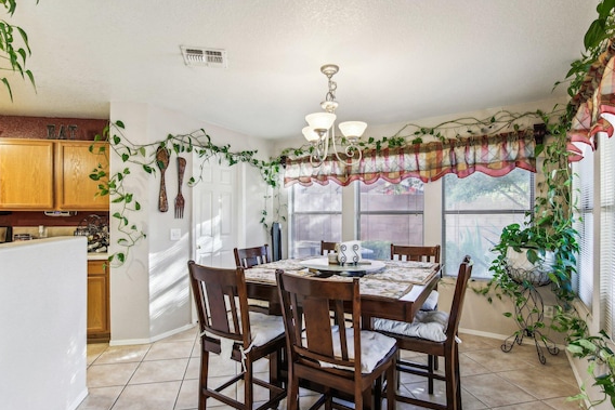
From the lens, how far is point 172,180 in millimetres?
3645

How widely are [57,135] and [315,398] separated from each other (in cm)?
400

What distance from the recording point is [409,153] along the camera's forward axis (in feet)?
12.9

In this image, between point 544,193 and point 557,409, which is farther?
point 544,193

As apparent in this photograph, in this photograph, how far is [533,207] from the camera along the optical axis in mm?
3403

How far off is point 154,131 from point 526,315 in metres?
4.26

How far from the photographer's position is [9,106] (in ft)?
11.5

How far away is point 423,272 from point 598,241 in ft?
3.37

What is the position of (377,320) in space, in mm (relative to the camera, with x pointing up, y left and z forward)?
(-743, -445, 2110)

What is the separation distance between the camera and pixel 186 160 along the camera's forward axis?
381 cm

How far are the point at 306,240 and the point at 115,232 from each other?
249cm

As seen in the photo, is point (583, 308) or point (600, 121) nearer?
point (600, 121)

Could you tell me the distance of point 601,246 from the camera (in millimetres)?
2001

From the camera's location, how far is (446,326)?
2.04 m

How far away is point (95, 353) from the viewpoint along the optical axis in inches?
123

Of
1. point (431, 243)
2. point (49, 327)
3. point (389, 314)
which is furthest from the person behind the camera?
point (431, 243)

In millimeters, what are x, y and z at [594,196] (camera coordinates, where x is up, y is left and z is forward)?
(53, -1837, 2155)

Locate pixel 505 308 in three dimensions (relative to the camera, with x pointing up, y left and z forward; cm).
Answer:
(-109, -206, 347)

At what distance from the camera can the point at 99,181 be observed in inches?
141

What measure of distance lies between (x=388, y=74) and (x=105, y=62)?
2178 millimetres

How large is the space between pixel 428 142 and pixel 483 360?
2.33m

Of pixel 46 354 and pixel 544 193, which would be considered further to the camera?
pixel 544 193

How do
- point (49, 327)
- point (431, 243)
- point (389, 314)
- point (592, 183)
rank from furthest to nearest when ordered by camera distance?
point (431, 243)
point (592, 183)
point (49, 327)
point (389, 314)
